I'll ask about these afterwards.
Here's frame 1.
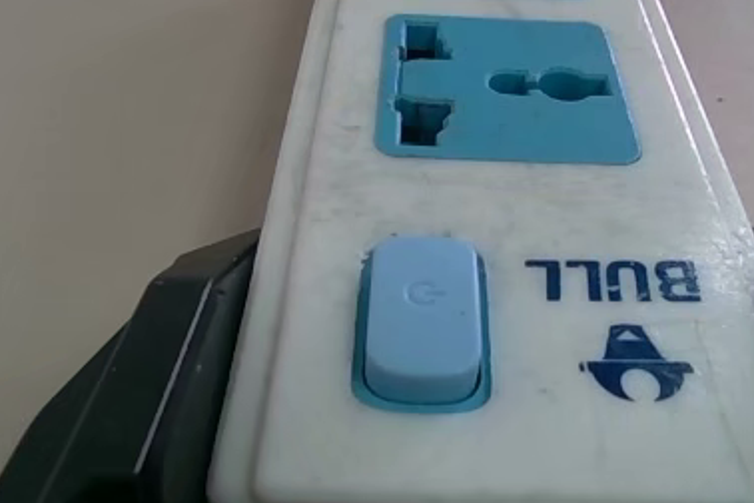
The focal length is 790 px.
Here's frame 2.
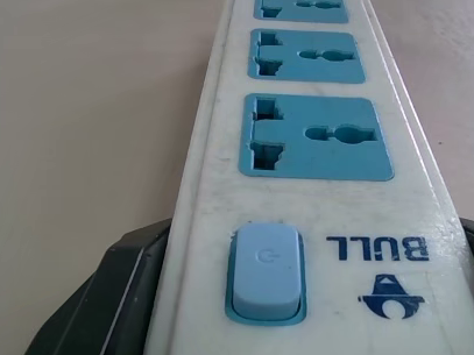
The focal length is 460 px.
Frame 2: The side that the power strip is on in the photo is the right.
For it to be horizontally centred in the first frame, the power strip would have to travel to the left.
